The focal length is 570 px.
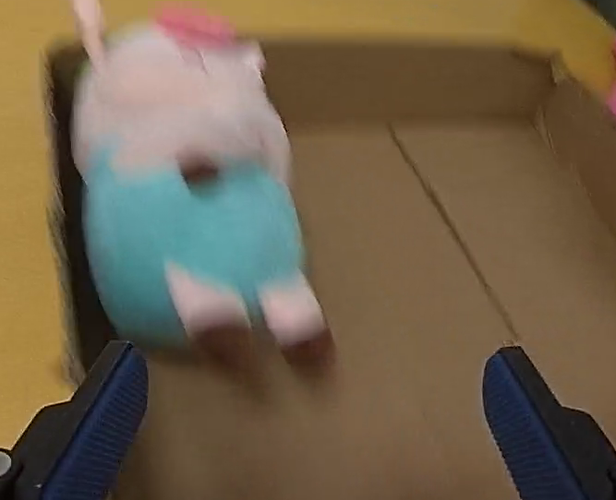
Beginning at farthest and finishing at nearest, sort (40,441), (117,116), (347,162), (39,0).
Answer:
(39,0), (347,162), (117,116), (40,441)

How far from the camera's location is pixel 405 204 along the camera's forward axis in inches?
15.59

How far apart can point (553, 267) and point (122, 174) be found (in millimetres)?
314

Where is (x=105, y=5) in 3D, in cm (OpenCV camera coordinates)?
(-19.0, -22.3, 47.0)

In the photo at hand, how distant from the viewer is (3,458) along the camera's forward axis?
74 millimetres

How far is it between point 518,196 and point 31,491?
430 millimetres

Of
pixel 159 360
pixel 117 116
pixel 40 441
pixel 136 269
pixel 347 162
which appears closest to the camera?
pixel 40 441

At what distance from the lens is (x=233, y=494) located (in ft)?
0.800

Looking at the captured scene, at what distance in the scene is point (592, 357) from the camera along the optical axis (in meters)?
0.351

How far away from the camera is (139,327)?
234 millimetres

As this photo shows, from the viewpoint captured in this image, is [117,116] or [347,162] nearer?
[117,116]

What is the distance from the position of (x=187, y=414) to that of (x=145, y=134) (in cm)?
13.3

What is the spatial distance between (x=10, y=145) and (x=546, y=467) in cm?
36.6

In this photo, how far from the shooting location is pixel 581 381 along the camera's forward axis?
0.337 meters

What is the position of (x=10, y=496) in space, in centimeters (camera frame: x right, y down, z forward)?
(-4.3, 3.7, 6.9)

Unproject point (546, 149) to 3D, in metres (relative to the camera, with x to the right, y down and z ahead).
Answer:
(0.224, -0.091, 0.496)

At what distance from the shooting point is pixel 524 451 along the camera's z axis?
3.48 inches

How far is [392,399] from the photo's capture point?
297 millimetres

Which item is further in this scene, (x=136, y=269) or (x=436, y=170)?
(x=436, y=170)

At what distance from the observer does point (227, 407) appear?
0.887 feet

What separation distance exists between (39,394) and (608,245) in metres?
0.430

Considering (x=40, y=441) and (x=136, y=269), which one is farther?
(x=136, y=269)

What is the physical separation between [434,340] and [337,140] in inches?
6.71
